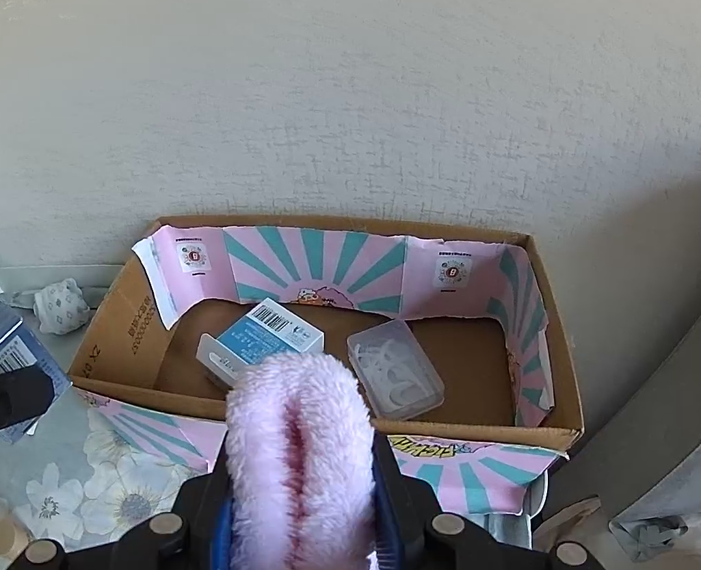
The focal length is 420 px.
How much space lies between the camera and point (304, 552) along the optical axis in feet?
0.25

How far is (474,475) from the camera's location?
0.21 m

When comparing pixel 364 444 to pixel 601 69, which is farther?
pixel 601 69

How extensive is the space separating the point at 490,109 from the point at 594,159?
0.09 metres

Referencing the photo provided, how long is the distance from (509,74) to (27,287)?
0.53 metres

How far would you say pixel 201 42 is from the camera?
8.95 inches

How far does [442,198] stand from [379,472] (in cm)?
24.1

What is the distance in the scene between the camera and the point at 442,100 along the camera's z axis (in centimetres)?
24.6

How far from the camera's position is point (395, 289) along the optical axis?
1.073 feet

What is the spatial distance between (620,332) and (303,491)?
0.39 meters

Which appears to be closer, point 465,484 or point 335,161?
point 465,484

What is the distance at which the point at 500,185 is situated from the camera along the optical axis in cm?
28.4

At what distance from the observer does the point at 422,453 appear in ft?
0.65

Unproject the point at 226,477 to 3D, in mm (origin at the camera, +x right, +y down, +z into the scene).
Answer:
(-28, 45, 87)

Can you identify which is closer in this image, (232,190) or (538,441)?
(538,441)

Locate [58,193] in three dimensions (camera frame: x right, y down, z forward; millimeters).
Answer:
(-269, -96, 317)

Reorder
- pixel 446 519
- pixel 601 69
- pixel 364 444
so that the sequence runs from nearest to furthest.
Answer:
pixel 446 519
pixel 364 444
pixel 601 69

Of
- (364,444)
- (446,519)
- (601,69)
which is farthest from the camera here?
(601,69)

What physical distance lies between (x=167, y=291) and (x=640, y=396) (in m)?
0.48

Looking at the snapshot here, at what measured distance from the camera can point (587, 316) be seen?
1.158 feet

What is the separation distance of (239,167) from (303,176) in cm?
4.9

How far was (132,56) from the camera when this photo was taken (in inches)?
9.14

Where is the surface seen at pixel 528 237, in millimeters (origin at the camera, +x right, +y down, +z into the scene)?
(132, -38, 288)
